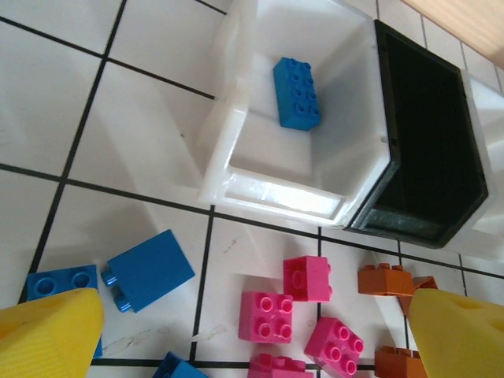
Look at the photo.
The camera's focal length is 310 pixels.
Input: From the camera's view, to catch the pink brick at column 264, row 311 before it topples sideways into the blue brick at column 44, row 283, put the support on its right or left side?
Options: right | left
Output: left
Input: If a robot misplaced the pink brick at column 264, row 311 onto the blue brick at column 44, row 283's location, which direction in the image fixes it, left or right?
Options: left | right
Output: right
